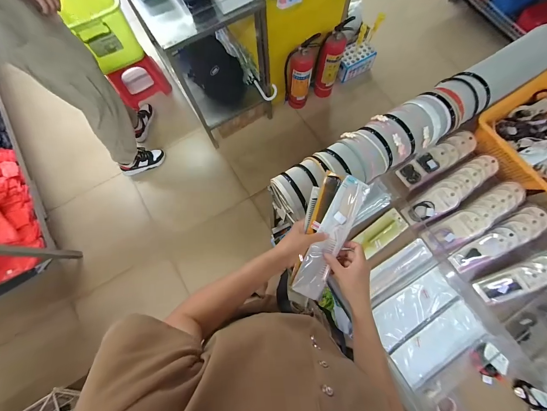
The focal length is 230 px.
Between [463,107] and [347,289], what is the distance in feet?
1.96

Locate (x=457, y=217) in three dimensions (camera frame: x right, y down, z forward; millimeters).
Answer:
(486, 31, 619)

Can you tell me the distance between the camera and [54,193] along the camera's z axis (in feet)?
4.93

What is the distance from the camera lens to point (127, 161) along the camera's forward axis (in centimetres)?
136.5

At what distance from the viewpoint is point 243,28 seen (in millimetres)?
1445

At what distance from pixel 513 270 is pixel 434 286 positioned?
0.21 m

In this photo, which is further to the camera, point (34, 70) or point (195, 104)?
point (195, 104)

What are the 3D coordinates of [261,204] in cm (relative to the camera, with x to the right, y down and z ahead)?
(-7.2, -0.6, 140.9)

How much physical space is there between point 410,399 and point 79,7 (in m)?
1.94

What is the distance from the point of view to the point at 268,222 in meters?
1.39

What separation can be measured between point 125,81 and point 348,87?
1.67 metres

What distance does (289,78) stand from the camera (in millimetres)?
1432

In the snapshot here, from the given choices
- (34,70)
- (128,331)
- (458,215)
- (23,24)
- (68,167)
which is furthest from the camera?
(68,167)

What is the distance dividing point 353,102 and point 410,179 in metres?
1.37

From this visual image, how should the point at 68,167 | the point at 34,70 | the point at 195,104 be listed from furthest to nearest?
the point at 68,167, the point at 195,104, the point at 34,70

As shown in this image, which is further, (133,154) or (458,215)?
(133,154)

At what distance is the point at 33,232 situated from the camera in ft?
4.04

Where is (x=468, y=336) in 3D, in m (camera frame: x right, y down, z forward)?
(0.503, 0.339, 0.604)

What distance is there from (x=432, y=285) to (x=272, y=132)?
43.85 inches

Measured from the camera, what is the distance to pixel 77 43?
2.826 feet

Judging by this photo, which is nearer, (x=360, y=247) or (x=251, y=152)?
(x=360, y=247)

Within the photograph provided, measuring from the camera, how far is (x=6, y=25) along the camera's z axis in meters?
0.70

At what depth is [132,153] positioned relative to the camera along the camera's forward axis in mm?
1353
